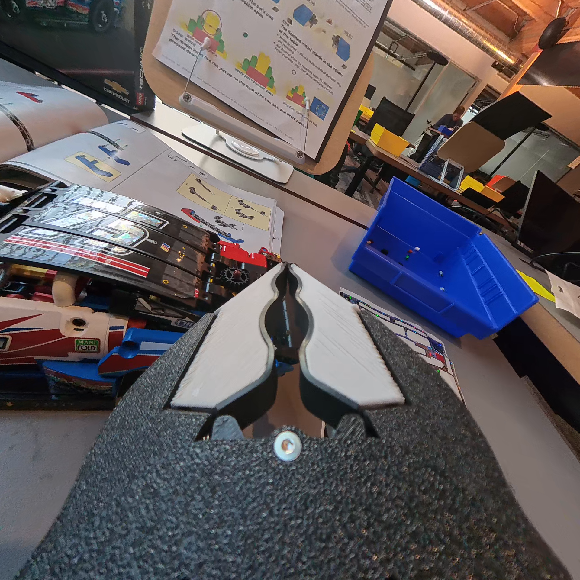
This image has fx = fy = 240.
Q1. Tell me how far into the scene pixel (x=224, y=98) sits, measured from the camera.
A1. About 38.9 cm.

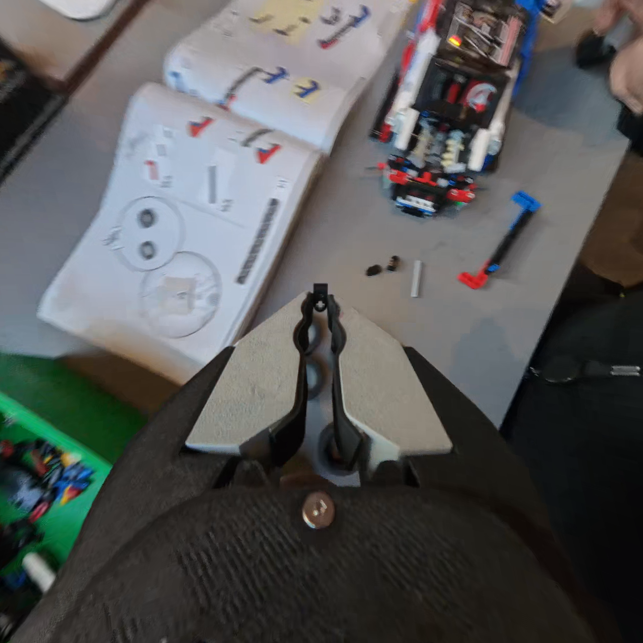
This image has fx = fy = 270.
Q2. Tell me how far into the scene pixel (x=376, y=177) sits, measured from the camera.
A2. About 29.9 cm.

